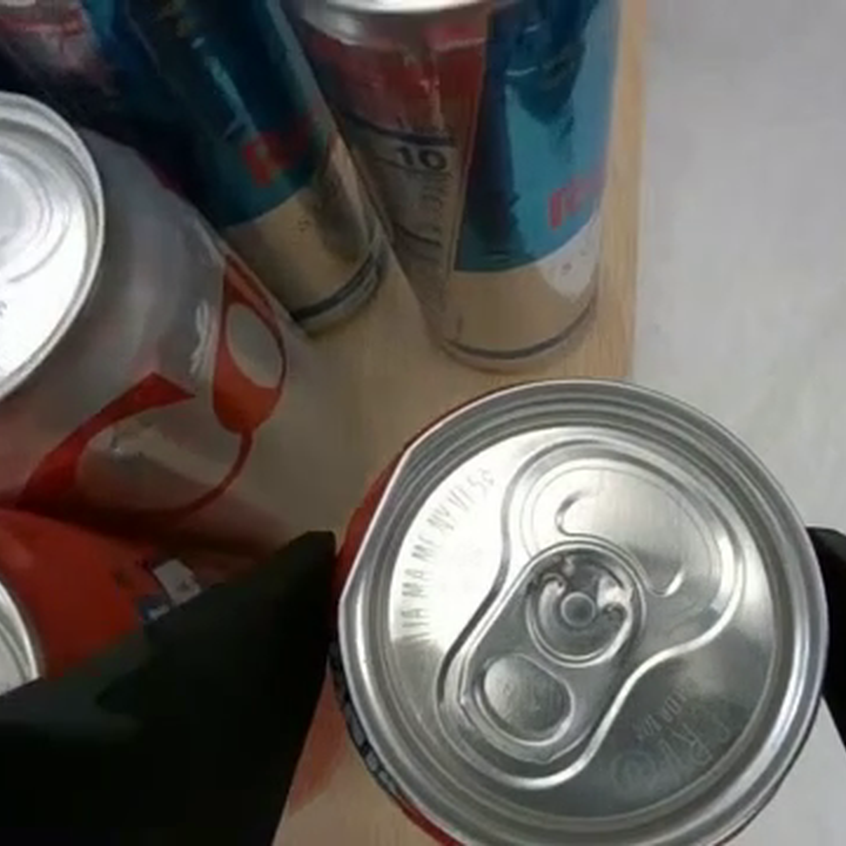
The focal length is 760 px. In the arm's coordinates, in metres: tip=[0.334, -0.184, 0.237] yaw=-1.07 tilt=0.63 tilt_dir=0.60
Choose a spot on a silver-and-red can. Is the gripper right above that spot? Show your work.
Silver-and-red can: pixel (15, 327)
Spot straight below the gripper: (554, 563)
Offset right in the image ≈ -0.071 m
Offset up in the image ≈ 0.030 m
Image right, in the arm's axes = (cos(yaw), sin(yaw)) = (cos(-1.07), sin(-1.07)) = (0.480, -0.877)
Image up, in the arm's axes = (-sin(yaw), cos(yaw)) = (0.877, 0.480)
Move = offset right × image right + offset up × image up = -0.071 × (0.480, -0.877) + 0.030 × (0.877, 0.480) = (-0.008, 0.077) m
Goal = tip + move = (0.334, -0.184) + (-0.008, 0.077) = (0.326, -0.107) m
Distance to move = √((-0.008)² + 0.077²) = 0.077 m
Lined up (within 0.02 m)? 0.077 ≥ 0.02, so no
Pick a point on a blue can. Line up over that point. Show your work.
Blue can: pixel (464, 81)
Spot straight below the gripper: (554, 563)
Offset right in the image ≈ -0.011 m
Offset up in the image ≈ 0.065 m
Image right, in the arm's axes = (cos(yaw), sin(yaw)) = (cos(-1.07), sin(-1.07)) = (0.480, -0.877)
Image up, in the arm's axes = (-sin(yaw), cos(yaw)) = (0.877, 0.480)
Move = offset right × image right + offset up × image up = -0.011 × (0.480, -0.877) + 0.065 × (0.877, 0.480) = (0.052, 0.041) m
Goal = tip + move = (0.334, -0.184) + (0.052, 0.041) = (0.386, -0.143) m
Distance to move = √(0.052² + 0.041²) = 0.066 m
Lined up before moving (within 0.02 m)? 0.066 ≥ 0.02, so no
